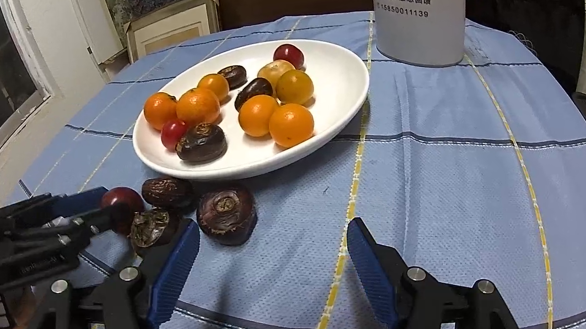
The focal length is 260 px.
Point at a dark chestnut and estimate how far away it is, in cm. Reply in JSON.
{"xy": [226, 213], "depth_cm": 16.7}
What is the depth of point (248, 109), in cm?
22.1
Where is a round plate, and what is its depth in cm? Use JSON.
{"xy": [339, 74], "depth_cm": 27.4}
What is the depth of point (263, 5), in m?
1.02
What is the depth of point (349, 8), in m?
0.93
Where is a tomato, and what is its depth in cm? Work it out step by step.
Location: (175, 129)
Opposite edges: (164, 146), (180, 119)
Size in the image = √((180 − 164)² + (146 − 119)²) = 31 px
Physical size ≈ 3.0 cm
Distance from the camera = focal length × physical size ÷ size in the image = 260 × 3.0 ÷ 31 = 25.2 cm
